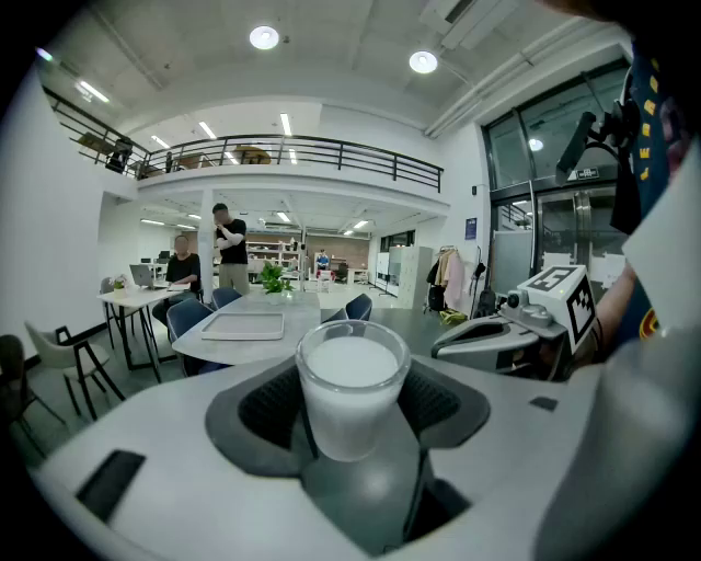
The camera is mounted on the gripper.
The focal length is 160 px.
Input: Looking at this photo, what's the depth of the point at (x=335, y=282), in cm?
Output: 664.6 centimetres.
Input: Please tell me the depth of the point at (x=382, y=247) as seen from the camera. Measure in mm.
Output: 6564 millimetres.
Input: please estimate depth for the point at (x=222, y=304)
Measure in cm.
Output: 109.2 centimetres.
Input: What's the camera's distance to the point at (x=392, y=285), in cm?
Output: 598.5 centimetres.
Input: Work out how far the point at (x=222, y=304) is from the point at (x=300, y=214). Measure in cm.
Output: 470.1 centimetres.
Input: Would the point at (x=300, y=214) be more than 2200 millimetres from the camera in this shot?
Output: Yep.
